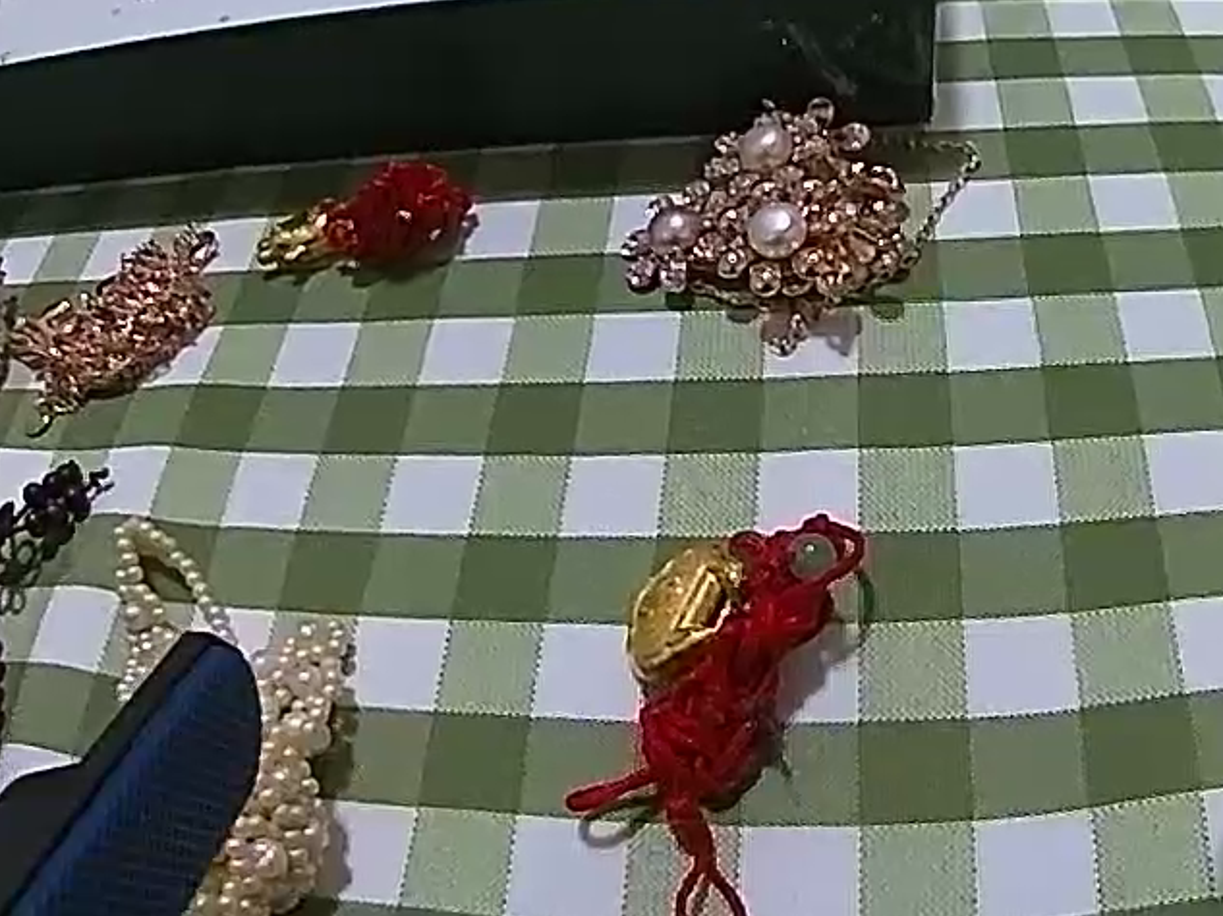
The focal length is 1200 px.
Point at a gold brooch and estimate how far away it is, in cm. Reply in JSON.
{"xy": [791, 221], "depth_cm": 19.1}
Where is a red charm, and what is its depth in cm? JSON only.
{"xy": [706, 725], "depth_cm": 14.0}
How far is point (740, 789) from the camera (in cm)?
14.3
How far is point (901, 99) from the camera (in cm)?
21.8
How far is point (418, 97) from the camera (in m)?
0.221
